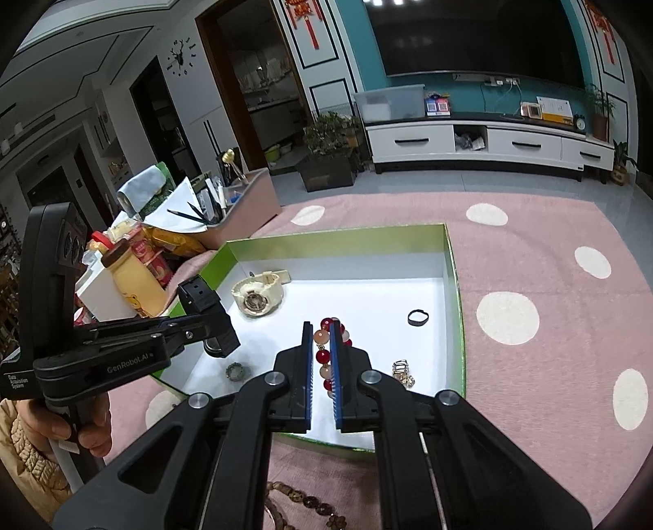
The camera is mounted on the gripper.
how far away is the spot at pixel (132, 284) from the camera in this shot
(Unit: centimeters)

32.6 cm.

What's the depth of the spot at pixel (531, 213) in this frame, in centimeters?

29.8 cm.

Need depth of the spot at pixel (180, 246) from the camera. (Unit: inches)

16.9 in.

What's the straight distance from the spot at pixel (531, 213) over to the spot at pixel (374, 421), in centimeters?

42.1 cm.

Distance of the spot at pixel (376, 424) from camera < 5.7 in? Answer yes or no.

Yes.

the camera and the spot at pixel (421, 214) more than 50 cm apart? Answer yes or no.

No.

